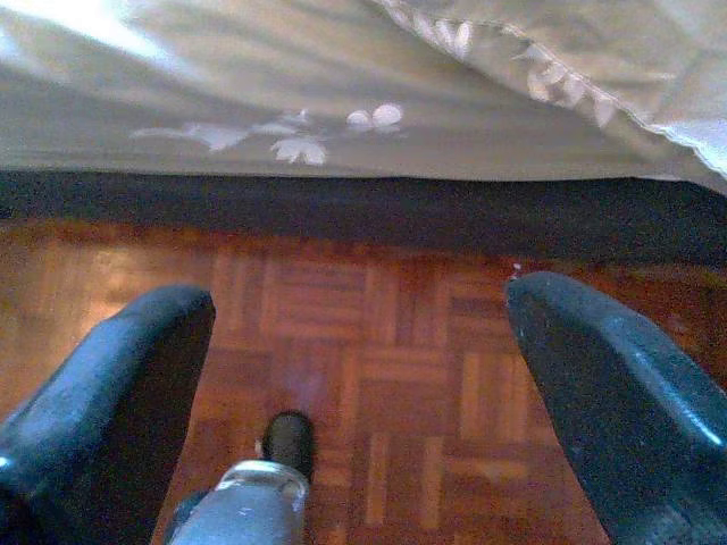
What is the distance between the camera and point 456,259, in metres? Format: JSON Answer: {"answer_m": 0.69}
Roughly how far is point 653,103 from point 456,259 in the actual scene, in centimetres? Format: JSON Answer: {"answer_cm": 49}
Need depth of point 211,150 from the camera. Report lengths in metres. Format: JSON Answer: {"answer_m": 0.39}
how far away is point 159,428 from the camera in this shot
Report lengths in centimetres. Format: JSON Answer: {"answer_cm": 7}
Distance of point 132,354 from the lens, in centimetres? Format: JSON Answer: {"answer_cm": 7}
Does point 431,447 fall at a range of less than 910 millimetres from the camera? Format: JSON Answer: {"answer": true}
